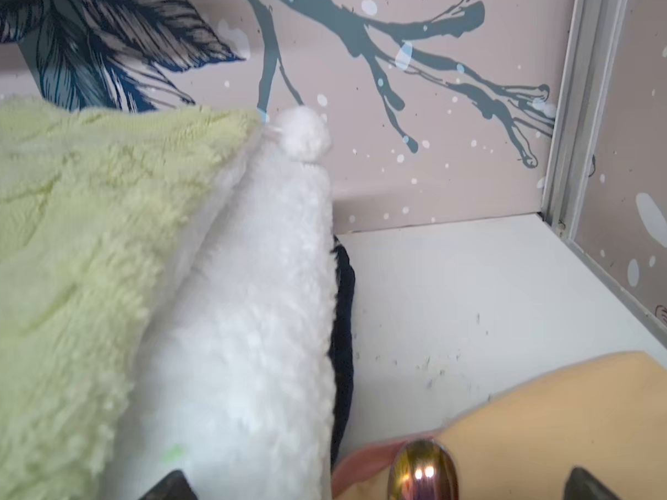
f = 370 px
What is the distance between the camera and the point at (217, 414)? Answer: 0.115 meters
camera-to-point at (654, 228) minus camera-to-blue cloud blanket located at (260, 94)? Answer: This photo doesn't show any blue cloud blanket.
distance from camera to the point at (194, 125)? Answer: 0.284 meters
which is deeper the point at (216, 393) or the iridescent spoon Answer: The iridescent spoon
